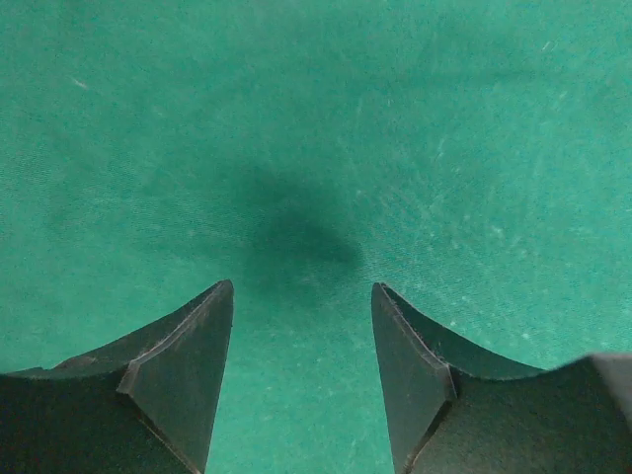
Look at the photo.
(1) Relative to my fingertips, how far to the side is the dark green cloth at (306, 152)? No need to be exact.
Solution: 2 millimetres to the right
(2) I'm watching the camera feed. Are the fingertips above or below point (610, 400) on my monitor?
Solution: above
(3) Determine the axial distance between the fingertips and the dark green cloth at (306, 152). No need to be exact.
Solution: 44 millimetres
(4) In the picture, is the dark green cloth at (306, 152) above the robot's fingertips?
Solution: yes
